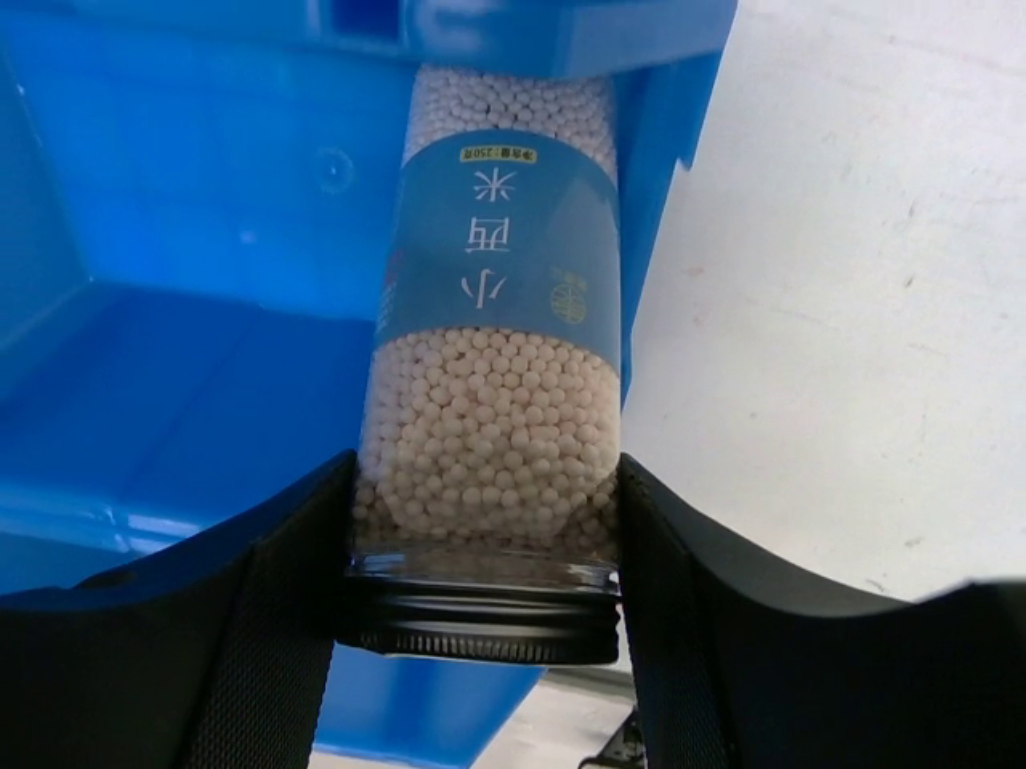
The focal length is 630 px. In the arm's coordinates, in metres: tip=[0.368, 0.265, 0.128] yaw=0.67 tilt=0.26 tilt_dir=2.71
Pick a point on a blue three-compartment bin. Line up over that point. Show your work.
Blue three-compartment bin: pixel (201, 151)
Spot straight below the gripper: (486, 463)
Offset right in the image: about -0.121 m
Offset up in the image: about 0.036 m
Image right, in the arm's axes = (cos(yaw), sin(yaw)) = (cos(0.67), sin(0.67)) = (0.784, 0.621)
Image up, in the arm's axes = (-sin(yaw), cos(yaw)) = (-0.621, 0.784)
Move = offset right * image right + offset up * image up = -0.121 * (0.784, 0.621) + 0.036 * (-0.621, 0.784) = (-0.117, -0.047) m
New position = tip + move = (0.368, 0.265) + (-0.117, -0.047) = (0.251, 0.218) m
Distance to move = sqrt((-0.117)^2 + (-0.047)^2) = 0.126 m
Lined up already (within 0.02 m)? 0.126 >= 0.02, so no
